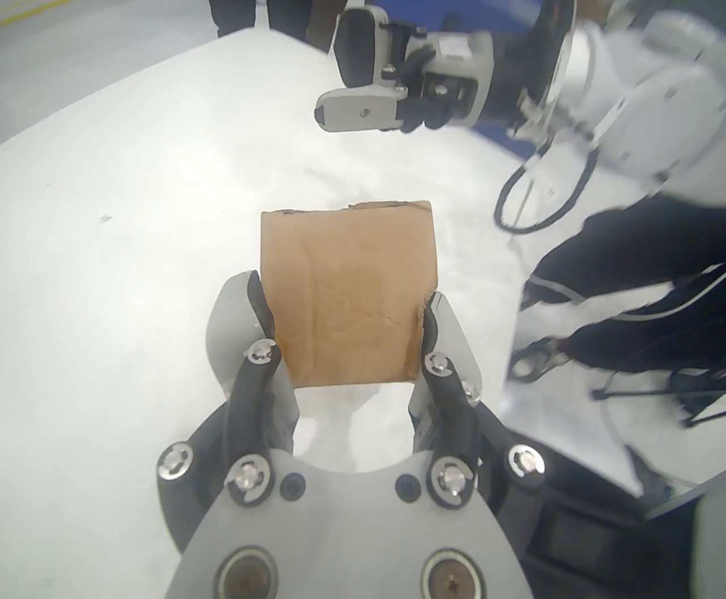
Input: which of the point at (392, 72) and the point at (531, 321) does the camera see from farther away
Output: point at (531, 321)
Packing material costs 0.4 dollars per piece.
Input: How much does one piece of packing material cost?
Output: 0.4 dollars
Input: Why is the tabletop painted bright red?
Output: The tabletop isn't red; it is white.
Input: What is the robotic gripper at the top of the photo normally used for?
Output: It is normally used for grasping and moving objects.
Input: camera to the carton located at (349, 272) distance pls
Answer in inches.
Output: 4.8
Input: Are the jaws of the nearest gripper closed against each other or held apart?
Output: The jaws are held apart, with the brown cardboard between them.
